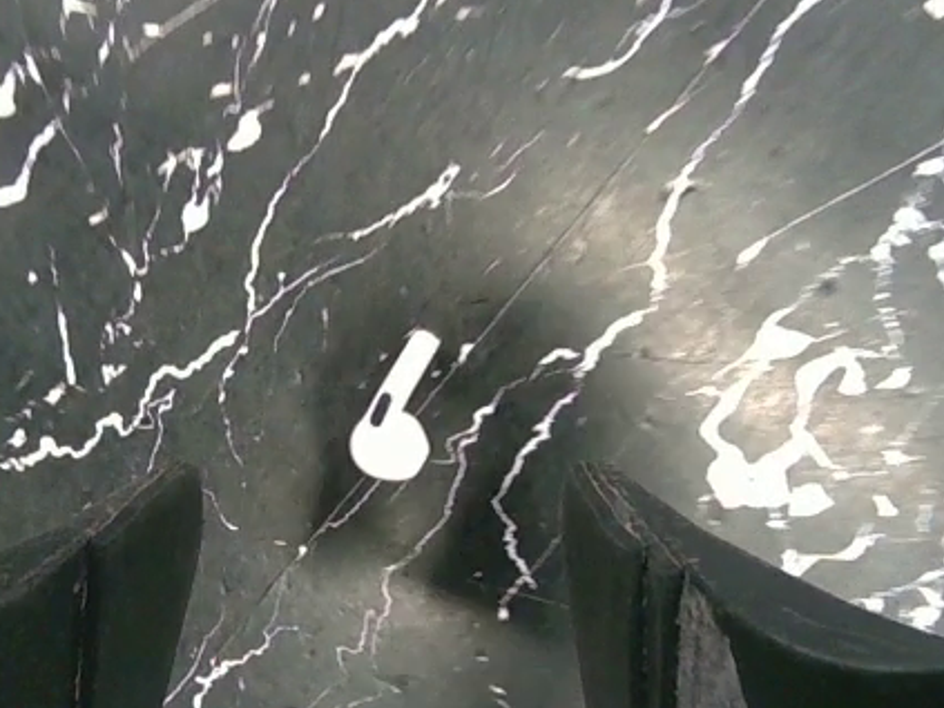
Question: Along the gripper's pointing direction, would the white earbud at column 389, row 443 lie beyond a 4 cm advance? (Y/N)
Answer: N

